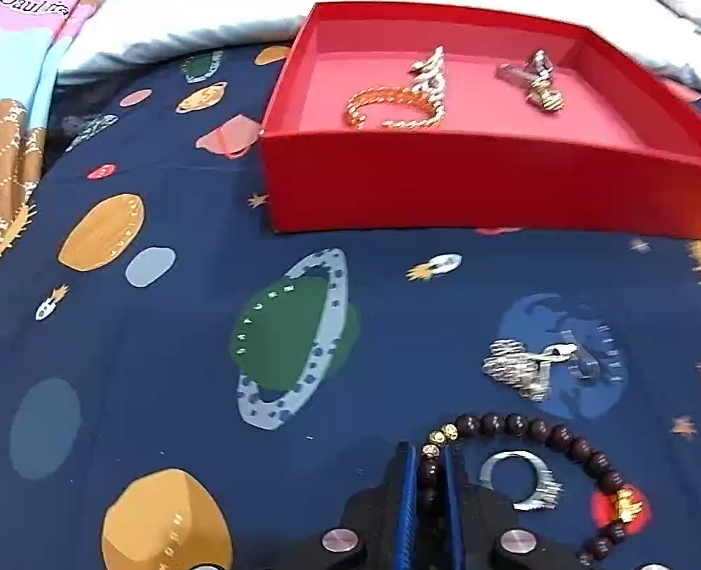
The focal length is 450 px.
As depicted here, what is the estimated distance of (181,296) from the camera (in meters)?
0.175

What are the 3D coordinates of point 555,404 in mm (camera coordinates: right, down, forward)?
(70, 40, 137)

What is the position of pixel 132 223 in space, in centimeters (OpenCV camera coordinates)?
(-11.3, -3.4, 20.9)

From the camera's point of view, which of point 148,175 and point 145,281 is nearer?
point 145,281

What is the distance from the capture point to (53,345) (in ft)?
0.534

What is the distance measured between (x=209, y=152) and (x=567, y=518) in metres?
0.251

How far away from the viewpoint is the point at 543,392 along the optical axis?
140 millimetres

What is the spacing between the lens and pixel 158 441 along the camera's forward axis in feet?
0.442

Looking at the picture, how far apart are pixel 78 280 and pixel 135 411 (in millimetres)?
85

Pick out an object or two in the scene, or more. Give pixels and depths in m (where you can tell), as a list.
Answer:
- gold bangle (393, 111)
- silver charm (524, 365): 0.147 m
- silver ring (524, 477)
- red tray (502, 187): 0.174 m
- dark beaded bracelet (567, 441)

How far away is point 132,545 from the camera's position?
111 millimetres

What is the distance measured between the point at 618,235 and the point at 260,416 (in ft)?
0.593

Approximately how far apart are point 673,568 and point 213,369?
0.173 meters

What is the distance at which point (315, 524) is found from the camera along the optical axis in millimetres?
117

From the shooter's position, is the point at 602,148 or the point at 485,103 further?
the point at 485,103

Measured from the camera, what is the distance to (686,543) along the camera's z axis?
97mm

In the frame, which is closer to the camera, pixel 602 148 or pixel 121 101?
pixel 602 148

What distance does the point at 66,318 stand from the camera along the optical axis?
0.172 meters
